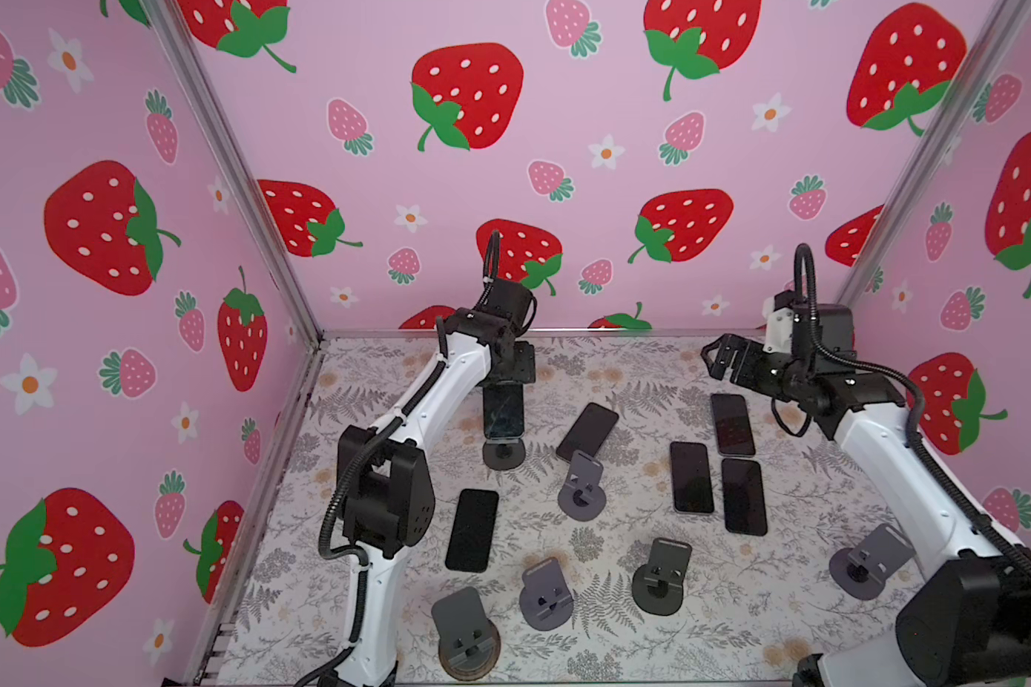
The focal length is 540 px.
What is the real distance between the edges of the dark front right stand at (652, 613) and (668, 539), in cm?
14.5
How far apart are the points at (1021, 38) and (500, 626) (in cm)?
115.7
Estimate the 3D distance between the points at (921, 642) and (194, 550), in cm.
96.1
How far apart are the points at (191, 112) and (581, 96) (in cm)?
61.6
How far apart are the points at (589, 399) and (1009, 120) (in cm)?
79.5
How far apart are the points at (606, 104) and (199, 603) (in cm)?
104.8
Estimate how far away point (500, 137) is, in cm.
93.5
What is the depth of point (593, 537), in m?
0.933
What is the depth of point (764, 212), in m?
1.049
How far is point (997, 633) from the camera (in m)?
0.448
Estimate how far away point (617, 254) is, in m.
1.122
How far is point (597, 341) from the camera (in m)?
1.232
